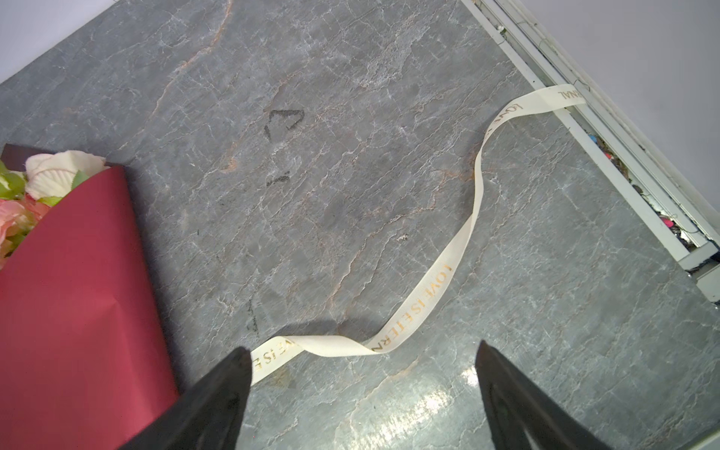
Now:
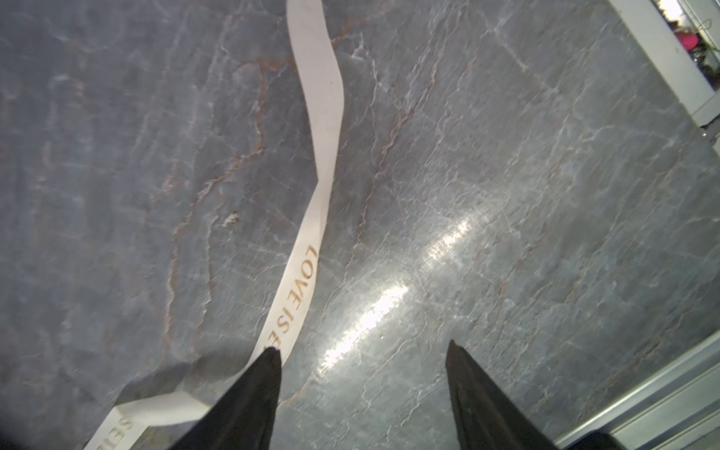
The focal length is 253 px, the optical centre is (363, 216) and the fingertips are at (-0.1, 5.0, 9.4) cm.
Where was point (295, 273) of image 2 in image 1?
[431, 279]
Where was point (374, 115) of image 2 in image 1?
[495, 208]
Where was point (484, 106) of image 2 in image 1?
[555, 220]
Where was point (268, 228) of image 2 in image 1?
[422, 248]
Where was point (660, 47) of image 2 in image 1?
[650, 220]
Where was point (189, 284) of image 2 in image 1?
[362, 268]
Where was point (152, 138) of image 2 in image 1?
[379, 187]
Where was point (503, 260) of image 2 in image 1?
[562, 311]
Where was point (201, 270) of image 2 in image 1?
[373, 261]
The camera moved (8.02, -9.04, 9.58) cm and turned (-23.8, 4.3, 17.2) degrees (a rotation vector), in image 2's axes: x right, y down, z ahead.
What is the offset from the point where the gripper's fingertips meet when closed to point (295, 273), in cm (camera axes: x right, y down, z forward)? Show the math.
Same point in image 1: (431, 279)
Lens distortion: small
Without the rotation = (431, 279) rotated by (23.8, -4.3, -17.2) degrees = (411, 154)
Shift in y = 154 − 273 = -119 px
Pixels from centre = 154 − 216 = -62 px
Depth = (focal length × move down − pixels from centre × move ahead) / shift = (253 × (-9.04) − (-62) × 9.58) / (-119) = (-2287.12 − (-593.96)) / (-119) = -1693.16 / (-119) = 14.2 cm
Right of the camera ≈ -3.8 cm
Down from the camera ≈ 3.0 cm
Offset = (right, down, depth) − fingertips = (-3.8, 3.0, 14.2) − (-0.1, 5.0, 9.4) = (-3.7, -2.0, 4.8) cm
If I closed now, would that point be between the fingertips? no
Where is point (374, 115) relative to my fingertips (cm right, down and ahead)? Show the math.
Same point in image 1: (495, 208)
Lens distortion: small
Without the rotation = (495, 208) rotated by (23.8, -4.3, -17.2) degrees = (462, 56)
Shift in x = 462 − 374 = 88 px
Pixels from centre = 462 − 363 = 99 px
Depth = (focal length × move right − pixels from centre × move ahead) / shift = (253 × 8.02 − 99 × 9.58) / 88 = (2029.06 − 948.42) / 88 = 1080.64 / 88 = 12.3 cm
Right of the camera ≈ 0.5 cm
Down from the camera ≈ -4.6 cm
Offset = (right, down, depth) − fingertips = (0.5, -4.6, 12.3) − (-0.1, 5.0, 9.4) = (0.6, -9.6, 2.9) cm
If I closed now, would that point be between the fingertips? no
